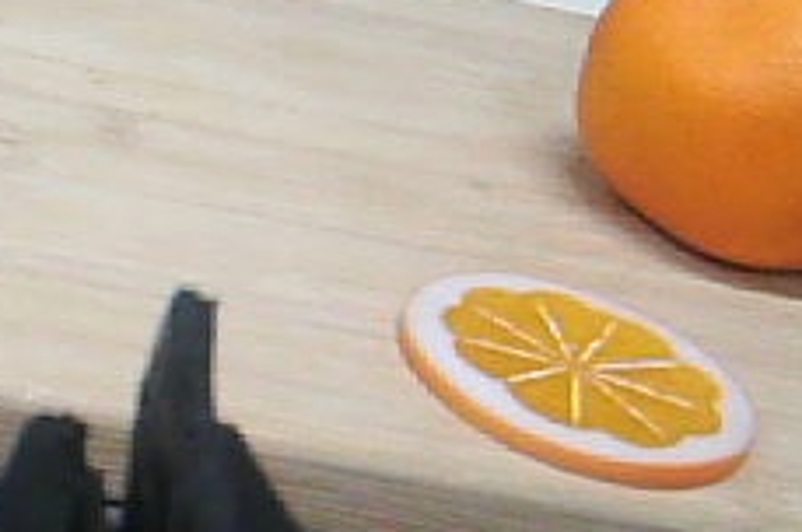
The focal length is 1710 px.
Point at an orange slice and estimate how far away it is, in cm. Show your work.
Pixel: (600, 390)
Endpoints: (408, 308), (746, 453)
Span in pixels = √((746 - 408)² + (453 - 308)²) = 368 px
Physical span ≈ 5.7 cm
Distance = focal length × physical span / span in pixels = 1710 × 5.7 / 368 = 26.5 cm
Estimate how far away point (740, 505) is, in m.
0.265
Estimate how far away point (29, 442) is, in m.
0.119
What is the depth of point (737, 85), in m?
0.326
